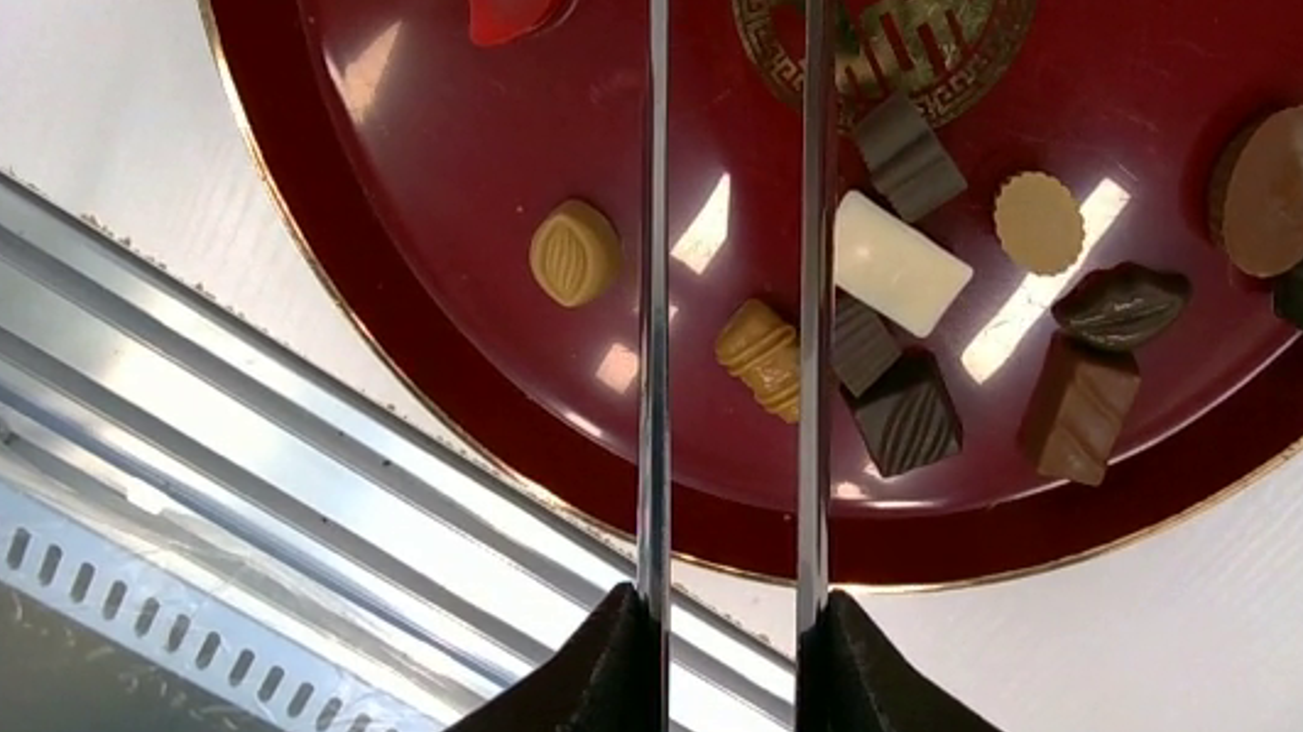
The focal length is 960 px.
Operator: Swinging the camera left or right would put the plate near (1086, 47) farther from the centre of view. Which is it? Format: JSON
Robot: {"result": "left"}
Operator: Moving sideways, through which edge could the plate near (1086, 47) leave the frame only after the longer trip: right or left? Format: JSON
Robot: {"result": "left"}
